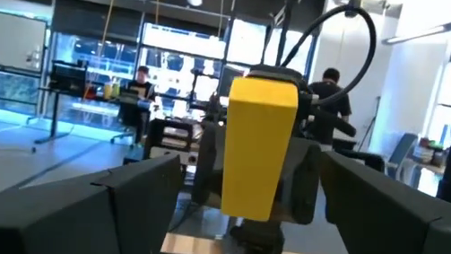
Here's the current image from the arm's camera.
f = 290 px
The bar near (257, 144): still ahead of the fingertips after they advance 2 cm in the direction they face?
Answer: no
